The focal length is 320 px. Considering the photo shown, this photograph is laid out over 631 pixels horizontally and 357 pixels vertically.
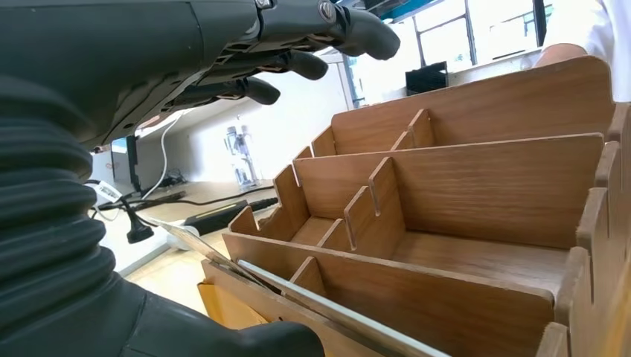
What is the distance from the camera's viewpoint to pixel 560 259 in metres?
0.14

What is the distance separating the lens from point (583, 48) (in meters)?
0.55
